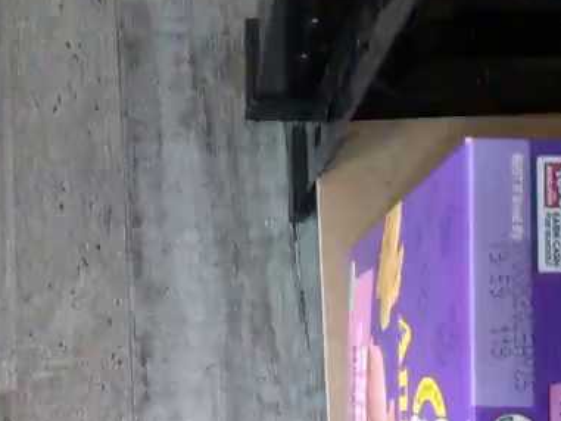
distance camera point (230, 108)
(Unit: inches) 18.7 inches
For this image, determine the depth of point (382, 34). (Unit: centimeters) 25.0 centimeters
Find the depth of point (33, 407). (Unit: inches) 17.0 inches
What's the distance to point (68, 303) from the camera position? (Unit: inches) 17.5 inches
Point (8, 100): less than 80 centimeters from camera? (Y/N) Y
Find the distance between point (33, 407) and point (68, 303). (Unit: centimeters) 5.4 centimeters
